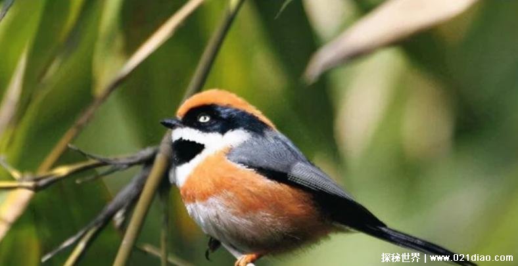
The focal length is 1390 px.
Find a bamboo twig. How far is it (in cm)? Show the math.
Pixel: (103, 217)
Edge pixels: (41, 261), (149, 170)
Size in the image = √((149 - 41)² + (261 - 170)²) = 141 px
True size ≈ 4.0 cm
Depth = focal length · true size / size in the image = 1390 · 4.0 / 141 = 39.4 cm
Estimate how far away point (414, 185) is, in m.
0.51
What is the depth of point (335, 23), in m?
0.50
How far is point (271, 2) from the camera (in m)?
0.46
